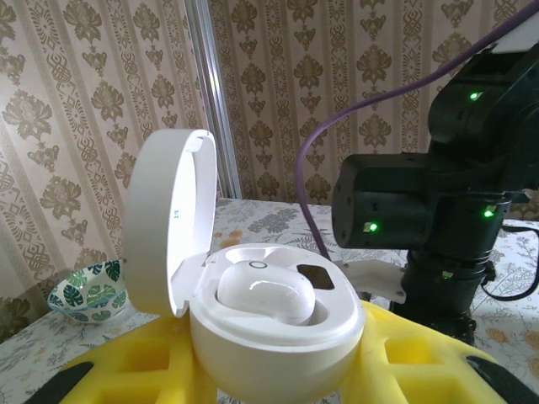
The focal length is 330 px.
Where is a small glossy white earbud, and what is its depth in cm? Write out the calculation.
Position in the image: (275, 292)
Endpoints: (222, 277), (314, 303)
Apparent size = √((314 - 222)² + (303 - 277)²) = 96 px
True size ≈ 2.4 cm
Distance from the camera = focal length · true size / apparent size = 330 · 2.4 / 96 = 8.2 cm
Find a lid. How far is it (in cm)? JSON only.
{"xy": [169, 215], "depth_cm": 7.4}
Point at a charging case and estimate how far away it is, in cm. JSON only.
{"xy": [263, 359], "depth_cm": 6.6}
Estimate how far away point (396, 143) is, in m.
0.691
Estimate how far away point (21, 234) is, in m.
0.494
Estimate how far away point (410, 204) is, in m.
0.228
